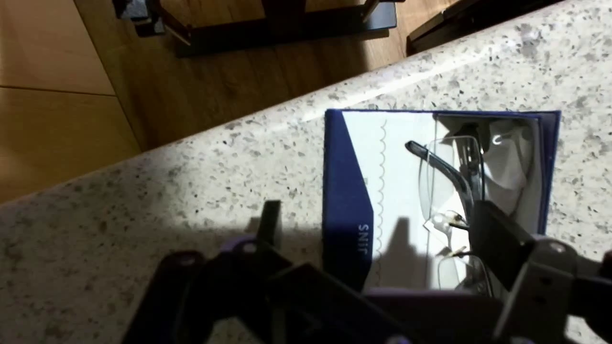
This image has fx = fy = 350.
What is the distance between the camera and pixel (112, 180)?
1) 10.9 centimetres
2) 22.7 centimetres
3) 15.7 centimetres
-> 2)
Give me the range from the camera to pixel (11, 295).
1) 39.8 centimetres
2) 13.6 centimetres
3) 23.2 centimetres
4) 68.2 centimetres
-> 3)
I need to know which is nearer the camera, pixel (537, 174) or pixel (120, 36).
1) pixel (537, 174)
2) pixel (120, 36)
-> 1)
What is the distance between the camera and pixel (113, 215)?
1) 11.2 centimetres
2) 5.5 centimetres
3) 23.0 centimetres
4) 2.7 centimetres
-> 3)
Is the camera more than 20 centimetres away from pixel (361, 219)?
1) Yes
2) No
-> 1)
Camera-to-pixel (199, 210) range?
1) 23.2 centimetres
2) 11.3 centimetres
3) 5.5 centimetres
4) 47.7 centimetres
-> 1)
